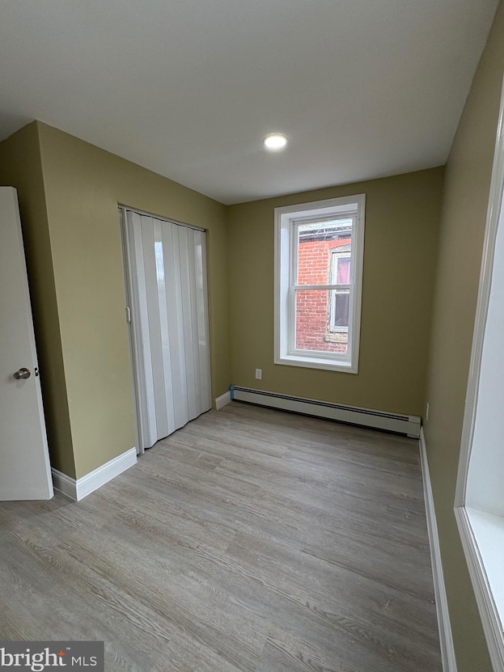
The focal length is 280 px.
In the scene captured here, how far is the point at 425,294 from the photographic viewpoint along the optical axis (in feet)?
8.02

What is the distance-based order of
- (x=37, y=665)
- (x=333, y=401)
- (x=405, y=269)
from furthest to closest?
(x=333, y=401) > (x=405, y=269) > (x=37, y=665)

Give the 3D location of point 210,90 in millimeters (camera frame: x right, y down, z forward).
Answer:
(-205, -1221, 1365)

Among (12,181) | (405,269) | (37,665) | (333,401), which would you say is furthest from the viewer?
(333,401)

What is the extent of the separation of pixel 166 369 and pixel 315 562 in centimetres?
184

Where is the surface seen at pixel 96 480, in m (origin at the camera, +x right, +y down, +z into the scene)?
(-1.12, 1.04, 2.01)

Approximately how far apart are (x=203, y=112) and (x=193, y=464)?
7.96ft

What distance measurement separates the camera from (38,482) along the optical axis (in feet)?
6.19

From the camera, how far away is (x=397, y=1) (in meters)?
0.95

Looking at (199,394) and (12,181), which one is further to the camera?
(199,394)

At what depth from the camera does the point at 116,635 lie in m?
1.14

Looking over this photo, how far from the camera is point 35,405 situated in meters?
1.79

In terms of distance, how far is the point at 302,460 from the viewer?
232 centimetres

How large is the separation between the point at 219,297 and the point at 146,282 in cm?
104

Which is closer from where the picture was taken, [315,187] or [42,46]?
[42,46]

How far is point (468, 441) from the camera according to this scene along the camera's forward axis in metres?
0.96

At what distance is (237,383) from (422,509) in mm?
2239

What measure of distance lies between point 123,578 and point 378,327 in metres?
2.59

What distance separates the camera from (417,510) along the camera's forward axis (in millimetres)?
1782

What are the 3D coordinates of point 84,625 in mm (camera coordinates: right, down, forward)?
(-698, 1206, 1170)

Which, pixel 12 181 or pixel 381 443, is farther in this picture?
pixel 381 443

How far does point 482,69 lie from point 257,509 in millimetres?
2486

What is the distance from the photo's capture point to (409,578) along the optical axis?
4.49 ft
